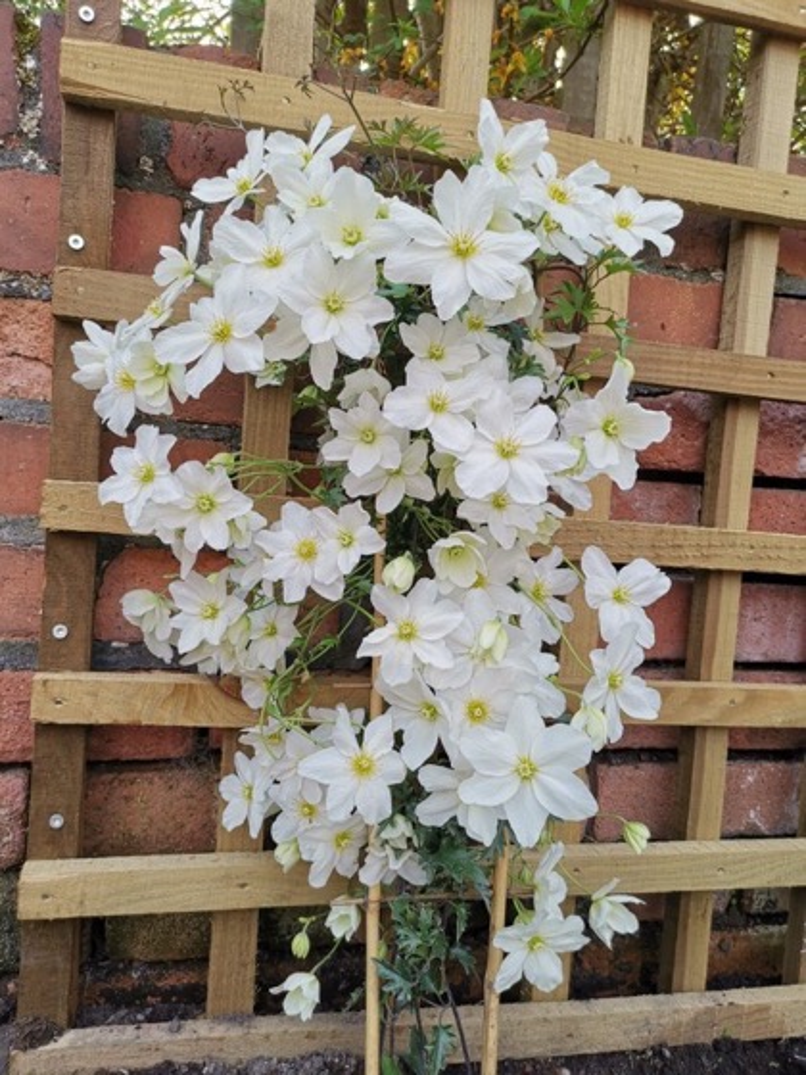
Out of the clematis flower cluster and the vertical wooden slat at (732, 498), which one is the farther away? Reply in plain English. The vertical wooden slat is further.
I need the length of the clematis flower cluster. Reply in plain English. close to 57.0 cm
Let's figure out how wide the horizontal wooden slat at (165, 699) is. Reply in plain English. About 4.1 cm across.
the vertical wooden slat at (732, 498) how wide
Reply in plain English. Roughly 3.3 cm.
